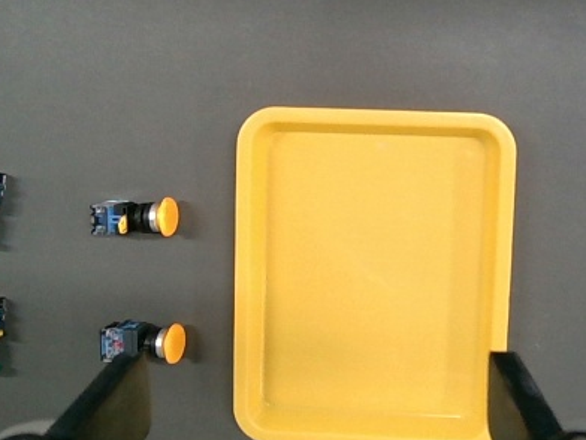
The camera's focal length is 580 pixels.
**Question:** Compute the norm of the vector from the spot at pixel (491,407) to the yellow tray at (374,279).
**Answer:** 44.2 cm

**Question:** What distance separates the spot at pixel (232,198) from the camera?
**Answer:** 59.9 cm

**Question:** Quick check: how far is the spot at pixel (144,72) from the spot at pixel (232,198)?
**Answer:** 15.6 cm

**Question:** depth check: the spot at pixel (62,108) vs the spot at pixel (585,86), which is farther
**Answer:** The spot at pixel (62,108)

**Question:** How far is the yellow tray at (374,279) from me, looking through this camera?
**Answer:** 58.8 cm

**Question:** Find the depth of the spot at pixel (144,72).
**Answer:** 59.3 cm

